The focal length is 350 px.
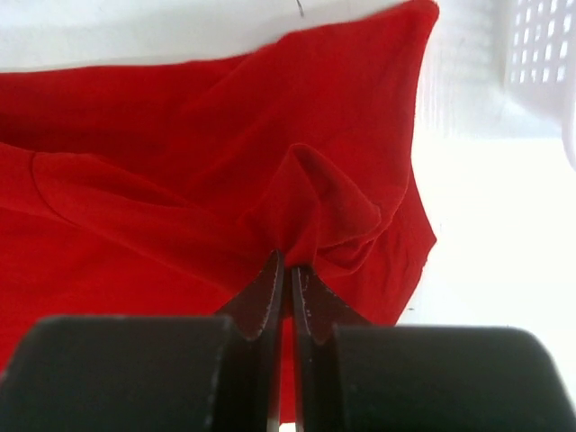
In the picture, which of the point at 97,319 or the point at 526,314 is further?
the point at 526,314

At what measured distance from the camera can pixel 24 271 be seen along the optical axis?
269 mm

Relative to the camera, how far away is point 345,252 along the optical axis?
0.564 ft

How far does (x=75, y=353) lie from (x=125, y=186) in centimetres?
21.1

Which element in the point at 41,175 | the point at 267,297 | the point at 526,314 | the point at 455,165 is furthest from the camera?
the point at 526,314

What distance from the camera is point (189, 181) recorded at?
9.55 inches

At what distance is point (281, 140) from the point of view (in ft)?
0.780

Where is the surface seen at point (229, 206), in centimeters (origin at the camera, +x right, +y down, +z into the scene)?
(-4.2, -0.7, 24.5)

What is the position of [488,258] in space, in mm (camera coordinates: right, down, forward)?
(163, 35, 286)

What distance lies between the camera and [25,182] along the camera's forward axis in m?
0.210

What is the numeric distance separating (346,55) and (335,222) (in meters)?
0.127

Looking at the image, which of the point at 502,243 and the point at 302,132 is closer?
the point at 302,132

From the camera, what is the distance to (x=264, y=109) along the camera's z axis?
23.3cm

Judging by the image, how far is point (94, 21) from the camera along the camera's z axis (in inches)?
8.55

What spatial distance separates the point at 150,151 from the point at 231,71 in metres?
0.078

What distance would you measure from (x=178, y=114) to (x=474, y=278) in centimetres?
26.5

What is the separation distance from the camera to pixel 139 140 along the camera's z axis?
241 millimetres
